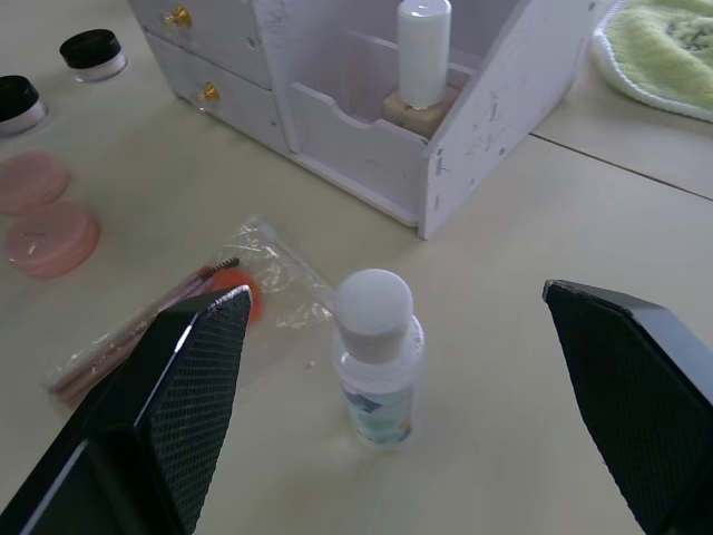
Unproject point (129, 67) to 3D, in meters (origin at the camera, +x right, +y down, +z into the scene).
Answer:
(-0.226, -0.194, 0.429)

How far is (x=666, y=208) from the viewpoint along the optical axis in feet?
0.852

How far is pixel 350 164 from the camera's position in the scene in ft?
0.894

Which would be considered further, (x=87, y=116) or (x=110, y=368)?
(x=87, y=116)

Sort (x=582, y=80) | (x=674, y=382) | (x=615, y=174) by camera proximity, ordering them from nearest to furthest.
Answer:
(x=674, y=382) → (x=615, y=174) → (x=582, y=80)

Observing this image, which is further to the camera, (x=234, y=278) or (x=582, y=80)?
(x=582, y=80)

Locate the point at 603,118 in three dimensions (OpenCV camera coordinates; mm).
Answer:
(178, -104, 312)

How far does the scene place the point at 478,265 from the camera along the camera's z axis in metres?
0.249

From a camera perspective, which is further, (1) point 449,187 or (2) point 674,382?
(1) point 449,187

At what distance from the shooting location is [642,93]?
0.309 meters

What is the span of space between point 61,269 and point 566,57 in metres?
0.357

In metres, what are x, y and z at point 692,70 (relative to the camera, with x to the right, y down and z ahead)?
(0.241, -0.138, 0.310)

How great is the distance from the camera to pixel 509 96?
0.251m

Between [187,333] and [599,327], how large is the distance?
7.3 centimetres

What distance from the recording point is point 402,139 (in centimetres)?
22.4

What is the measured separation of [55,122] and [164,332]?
1.347 ft

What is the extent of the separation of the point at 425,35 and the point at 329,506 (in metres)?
0.212

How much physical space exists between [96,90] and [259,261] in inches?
11.18

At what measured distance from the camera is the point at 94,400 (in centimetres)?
6.0

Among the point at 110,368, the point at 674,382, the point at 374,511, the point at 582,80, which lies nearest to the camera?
the point at 674,382

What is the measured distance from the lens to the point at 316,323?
0.769 feet

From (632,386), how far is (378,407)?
98mm

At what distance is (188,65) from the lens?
0.321 meters
